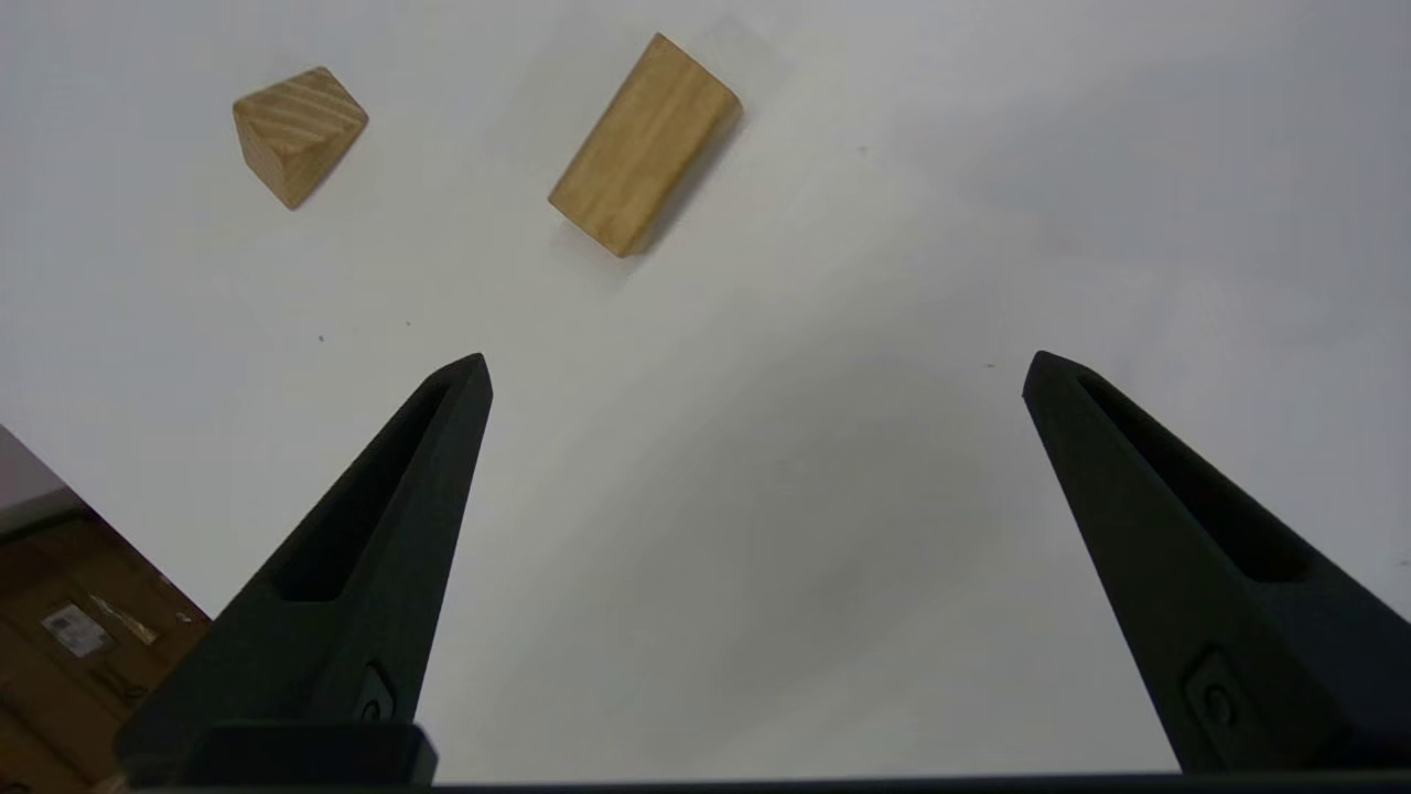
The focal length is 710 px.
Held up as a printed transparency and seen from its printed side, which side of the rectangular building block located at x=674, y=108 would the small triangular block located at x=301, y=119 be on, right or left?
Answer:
Left.
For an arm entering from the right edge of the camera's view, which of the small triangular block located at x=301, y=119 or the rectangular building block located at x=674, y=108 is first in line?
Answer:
The rectangular building block.
